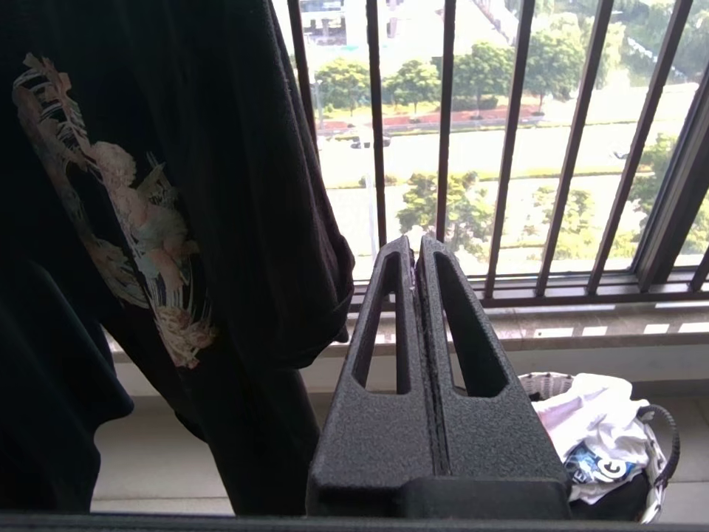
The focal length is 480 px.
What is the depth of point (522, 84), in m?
0.869
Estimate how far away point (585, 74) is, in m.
0.851
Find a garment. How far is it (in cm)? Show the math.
Pixel: (592, 423)
Edge pixels: (579, 374), (621, 484)
Size in the image = sqrt((621 - 579)^2 + (484 - 374)^2) = 118 px
True size: about 21.1 cm
Distance = focal length * true size / size in the image = 480 * 21.1 / 118 = 85.8 cm
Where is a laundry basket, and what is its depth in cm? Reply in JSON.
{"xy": [546, 385], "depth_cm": 100.5}
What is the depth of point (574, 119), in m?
0.911
